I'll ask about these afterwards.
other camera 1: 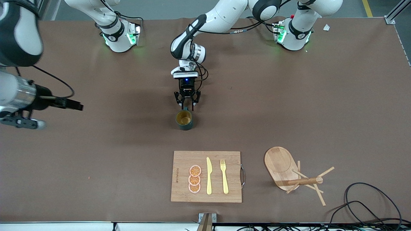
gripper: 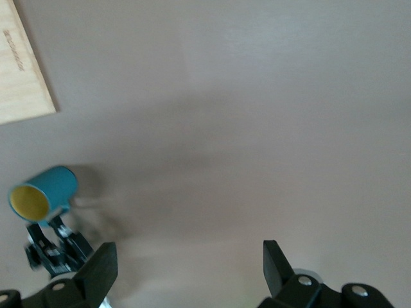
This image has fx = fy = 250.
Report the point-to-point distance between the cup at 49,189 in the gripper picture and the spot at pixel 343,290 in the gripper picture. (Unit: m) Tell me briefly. roughly 0.503 m
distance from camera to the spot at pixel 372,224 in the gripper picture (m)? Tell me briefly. 0.521 m.
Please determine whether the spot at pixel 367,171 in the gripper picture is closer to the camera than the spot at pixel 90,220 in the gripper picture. yes
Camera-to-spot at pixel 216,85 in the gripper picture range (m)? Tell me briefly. 0.451 m or so.
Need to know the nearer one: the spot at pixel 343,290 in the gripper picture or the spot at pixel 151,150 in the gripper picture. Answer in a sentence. The closer one is the spot at pixel 343,290 in the gripper picture.
